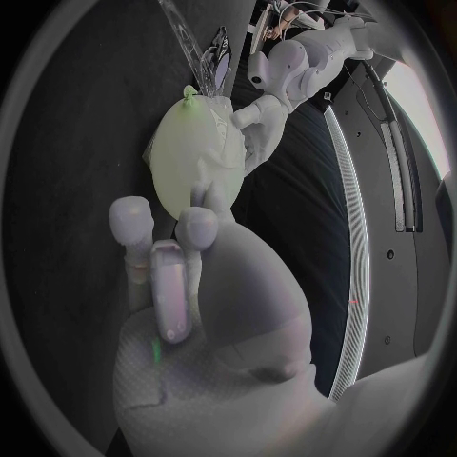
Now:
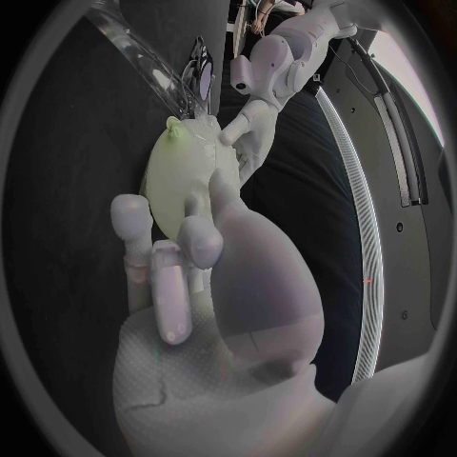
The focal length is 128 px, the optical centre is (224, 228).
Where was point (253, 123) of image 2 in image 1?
[264, 115]
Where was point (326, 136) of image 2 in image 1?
[328, 154]
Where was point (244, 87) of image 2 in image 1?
[259, 81]
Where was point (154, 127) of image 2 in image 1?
[167, 96]
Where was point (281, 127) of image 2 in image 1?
[286, 135]
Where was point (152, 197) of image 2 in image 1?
[157, 165]
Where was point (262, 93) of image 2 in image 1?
[275, 91]
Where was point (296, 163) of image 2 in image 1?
[296, 173]
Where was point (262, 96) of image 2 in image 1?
[275, 94]
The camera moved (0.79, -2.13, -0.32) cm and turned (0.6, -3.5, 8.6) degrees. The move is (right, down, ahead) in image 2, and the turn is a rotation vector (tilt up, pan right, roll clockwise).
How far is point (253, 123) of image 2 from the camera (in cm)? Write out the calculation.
In image 1: (264, 115)
Lens distortion: too large to triangulate
Estimated depth ≈ 18.4 cm
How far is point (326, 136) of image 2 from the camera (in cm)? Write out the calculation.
In image 1: (328, 154)
Lens distortion: too large to triangulate
Estimated depth ≈ 124.9 cm
